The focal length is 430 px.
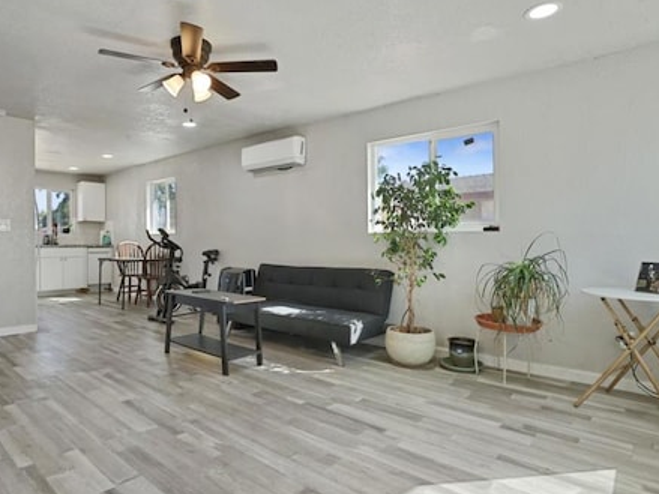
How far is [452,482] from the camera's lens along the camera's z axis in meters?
1.97

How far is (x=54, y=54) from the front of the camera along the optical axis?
2.83m

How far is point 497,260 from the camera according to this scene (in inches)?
149

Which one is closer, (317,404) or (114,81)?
(317,404)

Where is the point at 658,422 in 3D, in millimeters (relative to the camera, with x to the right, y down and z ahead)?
(1884, 1022, 2744)

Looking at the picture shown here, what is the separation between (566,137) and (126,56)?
10.4ft

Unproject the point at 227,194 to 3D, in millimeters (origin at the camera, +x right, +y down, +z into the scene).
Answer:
(-1458, -738, 5824)

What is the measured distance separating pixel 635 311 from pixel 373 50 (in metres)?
2.60

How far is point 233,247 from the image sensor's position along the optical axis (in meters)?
5.79

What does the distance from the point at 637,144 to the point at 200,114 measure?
3793 mm

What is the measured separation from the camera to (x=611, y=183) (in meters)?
3.32

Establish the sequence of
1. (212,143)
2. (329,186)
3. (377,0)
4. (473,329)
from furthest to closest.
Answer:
(212,143)
(329,186)
(473,329)
(377,0)

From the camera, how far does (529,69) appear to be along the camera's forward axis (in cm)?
354

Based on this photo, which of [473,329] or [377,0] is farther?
[473,329]

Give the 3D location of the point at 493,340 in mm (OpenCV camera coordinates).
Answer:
(1347, 785, 3799)

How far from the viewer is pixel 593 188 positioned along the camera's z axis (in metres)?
3.38

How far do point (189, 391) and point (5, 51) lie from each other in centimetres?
273

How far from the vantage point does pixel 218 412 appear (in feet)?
8.44

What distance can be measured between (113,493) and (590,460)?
2.23m

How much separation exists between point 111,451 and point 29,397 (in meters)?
1.11

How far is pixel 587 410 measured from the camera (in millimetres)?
2887

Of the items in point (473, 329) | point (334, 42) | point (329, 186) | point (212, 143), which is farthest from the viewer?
point (212, 143)

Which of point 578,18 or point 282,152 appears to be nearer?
point 578,18
